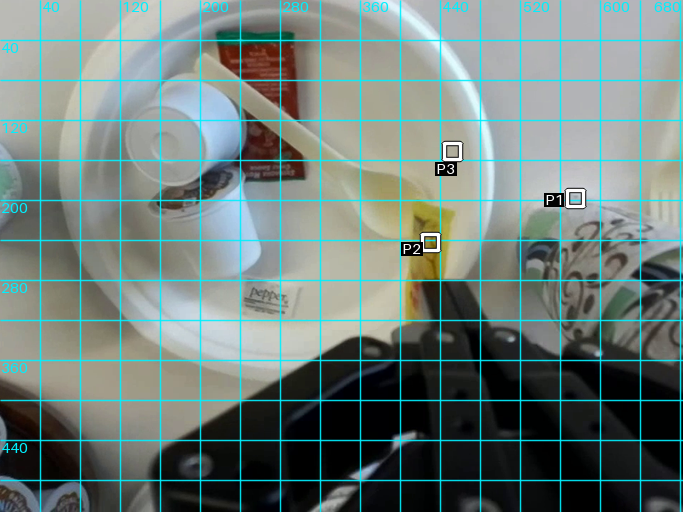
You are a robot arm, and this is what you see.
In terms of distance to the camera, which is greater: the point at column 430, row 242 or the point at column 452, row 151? The point at column 452, row 151.
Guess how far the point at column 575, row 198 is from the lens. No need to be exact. Approximately 0.30 metres.
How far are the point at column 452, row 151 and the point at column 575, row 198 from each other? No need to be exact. Approximately 0.08 metres.
